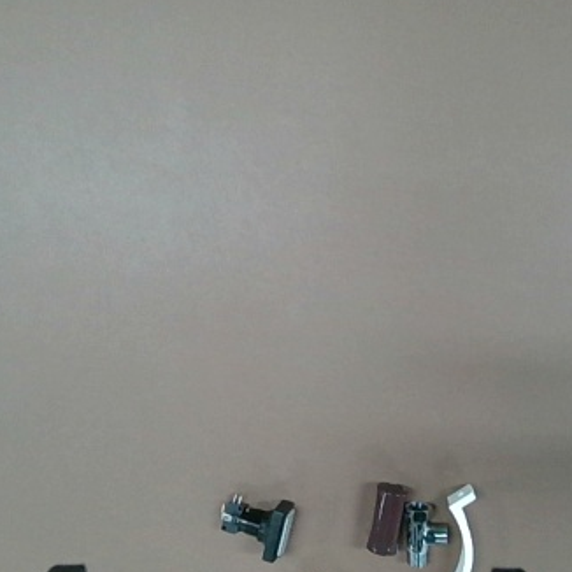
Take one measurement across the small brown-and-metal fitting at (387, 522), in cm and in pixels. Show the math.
True size ≈ 6.6 cm
Edges: (382, 555), (394, 484)
Size in the image = √((394 - 382)² + (555 - 484)²) = 72 px
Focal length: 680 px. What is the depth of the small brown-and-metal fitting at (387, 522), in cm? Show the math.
Depth = focal length × true size / size in the image = 680 × 6.6 / 72 = 62.3 cm
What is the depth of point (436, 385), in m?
0.625
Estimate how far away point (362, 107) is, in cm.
59.4
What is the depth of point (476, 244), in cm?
60.8
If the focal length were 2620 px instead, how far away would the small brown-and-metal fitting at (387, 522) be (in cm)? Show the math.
Depth = focal length × true size / size in the image = 2620 × 6.6 / 72 = 240.2 cm
